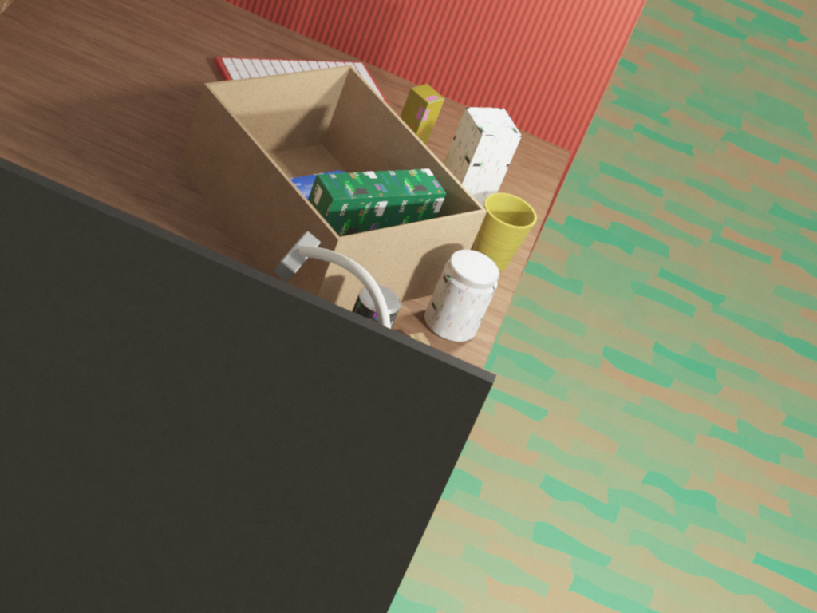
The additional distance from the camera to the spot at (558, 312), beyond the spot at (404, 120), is 1.13 m.
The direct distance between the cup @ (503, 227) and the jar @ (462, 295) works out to 0.22 m.
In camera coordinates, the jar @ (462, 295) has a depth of 3.19 m.
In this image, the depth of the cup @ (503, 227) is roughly 3.36 m.
